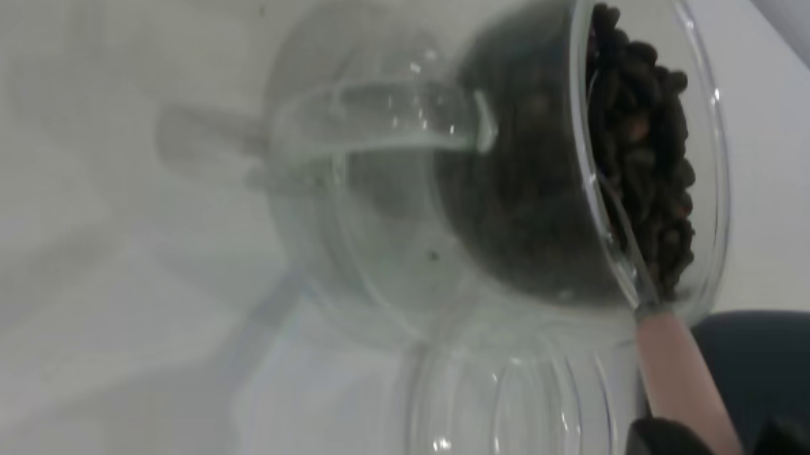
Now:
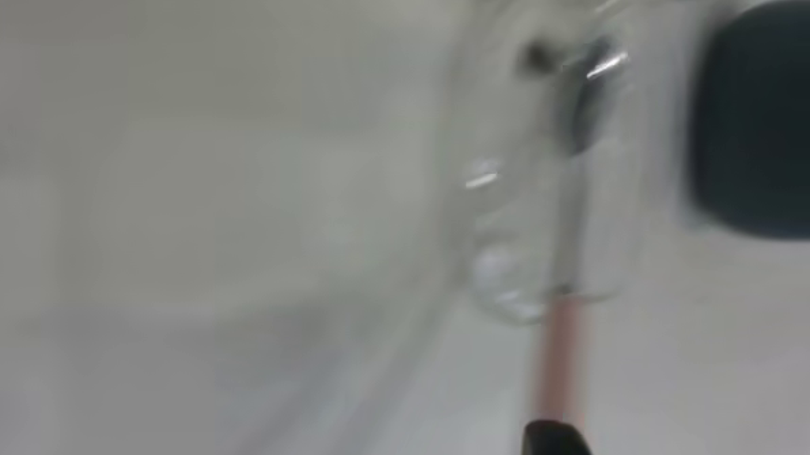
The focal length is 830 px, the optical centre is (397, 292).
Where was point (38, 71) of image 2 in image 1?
out of view
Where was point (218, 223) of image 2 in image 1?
out of view
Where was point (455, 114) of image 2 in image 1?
[432, 441]
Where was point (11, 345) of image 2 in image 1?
out of view
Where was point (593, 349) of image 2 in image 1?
out of view
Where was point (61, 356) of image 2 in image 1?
out of view
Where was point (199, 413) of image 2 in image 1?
out of view
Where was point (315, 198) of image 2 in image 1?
out of view
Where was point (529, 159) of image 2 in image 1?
out of view
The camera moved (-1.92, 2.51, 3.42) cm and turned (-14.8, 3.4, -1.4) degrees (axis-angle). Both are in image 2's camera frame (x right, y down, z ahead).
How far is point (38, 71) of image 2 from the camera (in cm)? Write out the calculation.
Same point in image 1: out of view, so can't triangulate
Depth: about 12.3 cm
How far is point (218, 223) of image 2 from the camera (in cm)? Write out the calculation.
Same point in image 1: out of view, so can't triangulate
Depth: about 15.4 cm
